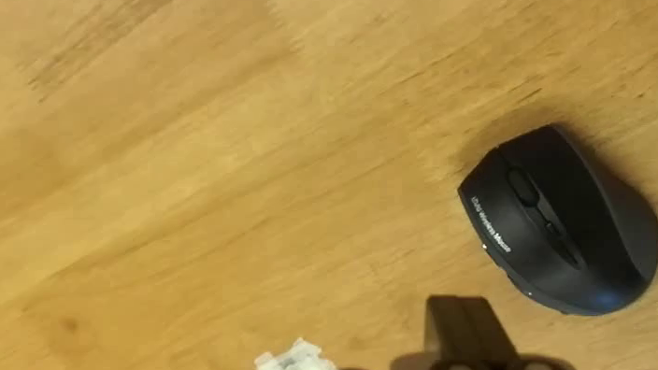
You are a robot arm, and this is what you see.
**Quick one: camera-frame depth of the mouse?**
About 30.6 centimeters.

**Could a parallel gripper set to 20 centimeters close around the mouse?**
Yes.

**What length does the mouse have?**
About 10.0 centimeters.

